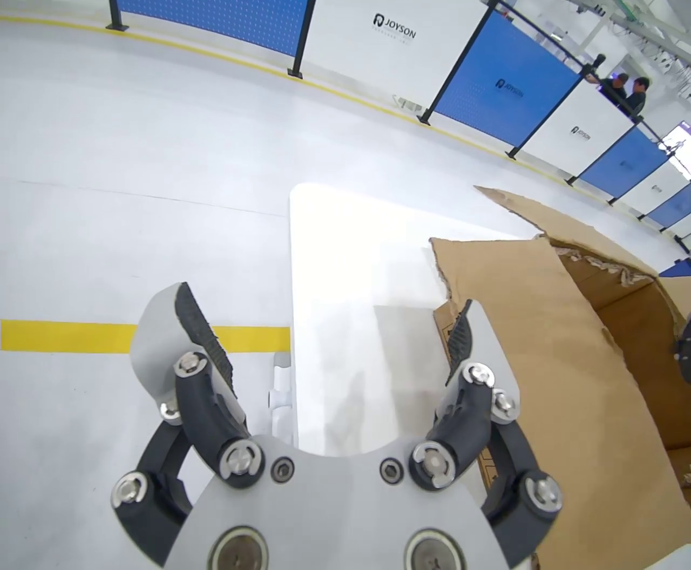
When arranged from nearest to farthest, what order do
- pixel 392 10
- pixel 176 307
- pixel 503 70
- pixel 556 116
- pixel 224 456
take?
pixel 224 456
pixel 176 307
pixel 392 10
pixel 503 70
pixel 556 116

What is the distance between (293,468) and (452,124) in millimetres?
3701

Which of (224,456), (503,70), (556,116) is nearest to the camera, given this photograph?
(224,456)

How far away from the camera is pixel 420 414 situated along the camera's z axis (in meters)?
0.27

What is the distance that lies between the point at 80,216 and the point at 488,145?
157.22 inches

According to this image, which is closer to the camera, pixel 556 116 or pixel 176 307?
pixel 176 307

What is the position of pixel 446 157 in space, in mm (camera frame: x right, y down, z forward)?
(1099, -1306, 2498)

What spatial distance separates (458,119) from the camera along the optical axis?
109.82 inches

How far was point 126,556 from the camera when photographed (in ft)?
1.75

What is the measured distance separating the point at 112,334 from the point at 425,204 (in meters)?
1.90

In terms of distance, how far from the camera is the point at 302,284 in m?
0.30

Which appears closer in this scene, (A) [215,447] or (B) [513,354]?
(A) [215,447]

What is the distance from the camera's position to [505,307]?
19.1cm

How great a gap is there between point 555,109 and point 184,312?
4.42 meters

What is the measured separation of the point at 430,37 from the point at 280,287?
261.6 cm

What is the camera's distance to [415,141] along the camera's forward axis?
7.923 ft

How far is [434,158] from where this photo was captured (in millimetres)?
2382

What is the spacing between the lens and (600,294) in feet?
1.14

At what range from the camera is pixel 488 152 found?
312.2 cm

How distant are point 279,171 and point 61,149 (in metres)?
1.00

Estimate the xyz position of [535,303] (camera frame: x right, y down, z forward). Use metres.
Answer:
(0.153, 0.010, 0.192)

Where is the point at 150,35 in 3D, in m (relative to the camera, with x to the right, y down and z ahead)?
(-1.422, -1.968, 1.790)
